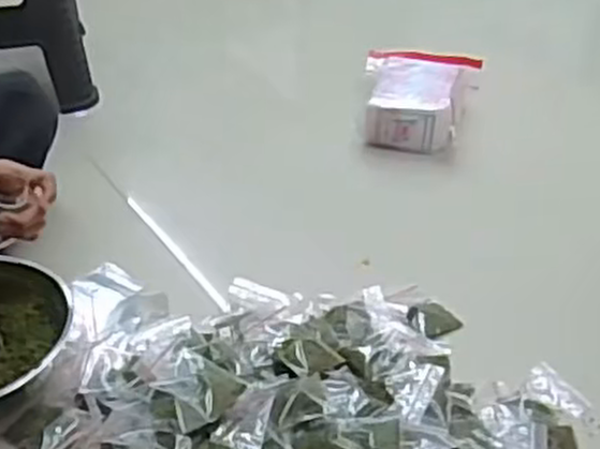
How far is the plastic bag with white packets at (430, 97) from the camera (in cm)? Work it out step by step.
Edges: (365, 67), (483, 67)
True size ≈ 19.0 cm
Size in the image = 483 − 365 = 118 px
Focal length ≈ 810 px
Depth = focal length × true size / size in the image = 810 × 19.0 / 118 = 130.4 cm
